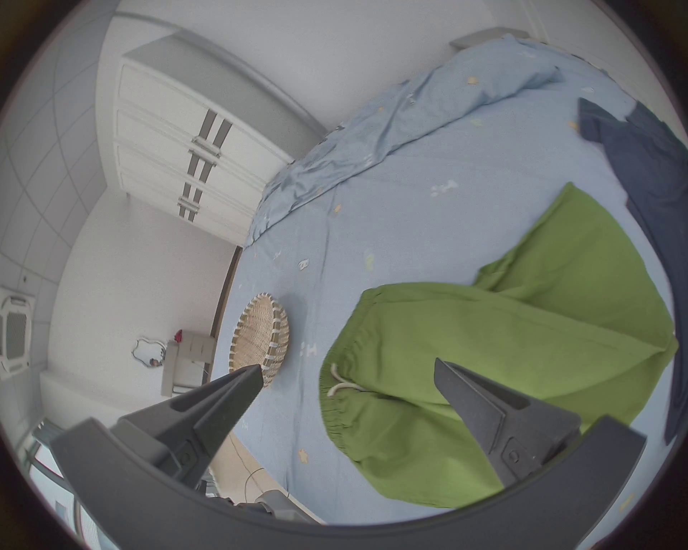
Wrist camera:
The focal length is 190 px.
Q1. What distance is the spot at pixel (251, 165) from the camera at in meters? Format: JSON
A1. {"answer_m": 1.114}

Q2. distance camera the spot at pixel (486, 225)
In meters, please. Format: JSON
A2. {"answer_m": 0.233}

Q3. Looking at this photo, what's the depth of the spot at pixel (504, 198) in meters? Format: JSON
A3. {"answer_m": 0.220}

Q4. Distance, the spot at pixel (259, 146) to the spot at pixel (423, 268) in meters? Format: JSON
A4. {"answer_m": 1.262}

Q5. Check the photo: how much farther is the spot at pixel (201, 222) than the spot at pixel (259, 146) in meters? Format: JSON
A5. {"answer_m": 0.776}

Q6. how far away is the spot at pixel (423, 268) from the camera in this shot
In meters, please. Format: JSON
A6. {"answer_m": 0.286}

